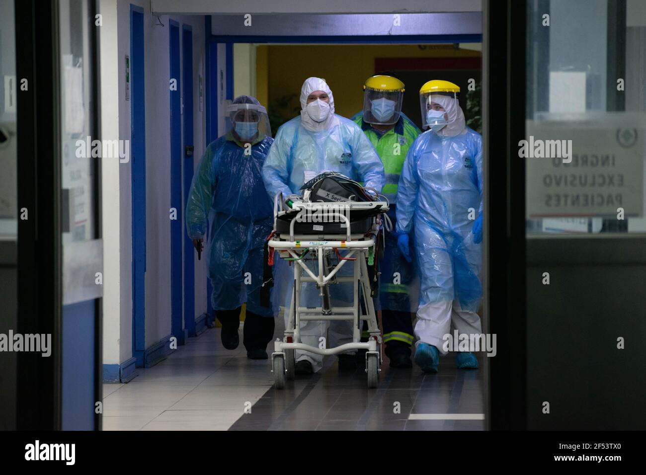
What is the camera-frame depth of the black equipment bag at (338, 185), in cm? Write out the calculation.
Opposite edges: (301, 189), (372, 190)
Real size across the view ≈ 36.7 cm
Size in the image = √((372 - 301)² + (190 - 189)²) = 71 px
Focal length ≈ 940 px
Distance from the camera = focal length × real size / size in the image = 940 × 36.7 / 71 = 485.9 cm
